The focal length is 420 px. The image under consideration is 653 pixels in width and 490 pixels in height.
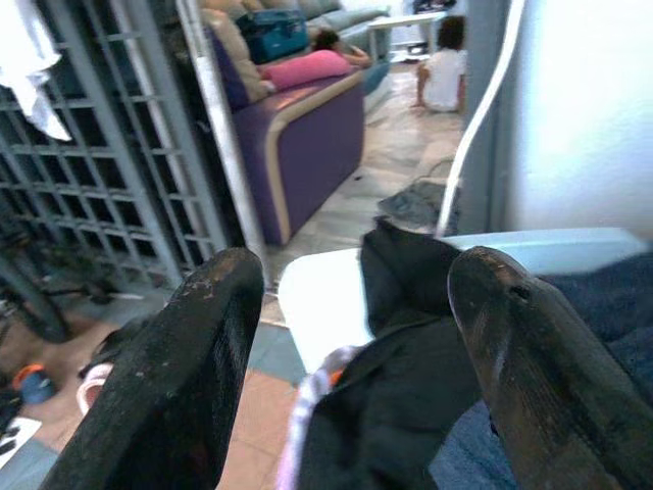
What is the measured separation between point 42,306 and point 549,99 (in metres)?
1.273

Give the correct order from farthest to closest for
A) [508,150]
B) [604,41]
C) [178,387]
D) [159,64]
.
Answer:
[159,64], [508,150], [604,41], [178,387]

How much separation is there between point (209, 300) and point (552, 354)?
5.7 centimetres

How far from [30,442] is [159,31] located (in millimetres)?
982

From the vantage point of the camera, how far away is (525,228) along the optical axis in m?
0.770

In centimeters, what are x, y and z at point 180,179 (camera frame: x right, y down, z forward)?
(-38.5, -16.4, 106.0)

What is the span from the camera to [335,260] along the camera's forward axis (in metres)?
0.379

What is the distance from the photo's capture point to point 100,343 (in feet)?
3.751

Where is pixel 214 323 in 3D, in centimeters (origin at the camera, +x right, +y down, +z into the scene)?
(-1.9, 1.3, 6.7)

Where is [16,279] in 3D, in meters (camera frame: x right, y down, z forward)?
(-0.815, 0.095, 1.068)

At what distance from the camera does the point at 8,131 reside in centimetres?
119.0

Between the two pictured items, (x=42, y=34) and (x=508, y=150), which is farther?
(x=42, y=34)

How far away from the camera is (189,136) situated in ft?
3.106

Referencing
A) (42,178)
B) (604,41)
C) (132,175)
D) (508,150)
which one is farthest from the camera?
(42,178)

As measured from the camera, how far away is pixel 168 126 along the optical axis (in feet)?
3.235

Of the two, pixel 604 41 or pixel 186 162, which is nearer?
pixel 604 41

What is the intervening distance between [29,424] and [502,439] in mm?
1272

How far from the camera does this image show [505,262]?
88 mm

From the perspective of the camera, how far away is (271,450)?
87.9 centimetres

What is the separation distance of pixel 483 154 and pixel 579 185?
17.5 centimetres

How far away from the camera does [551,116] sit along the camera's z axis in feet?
2.146

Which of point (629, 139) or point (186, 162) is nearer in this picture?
point (629, 139)

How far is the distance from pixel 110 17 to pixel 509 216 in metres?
0.916
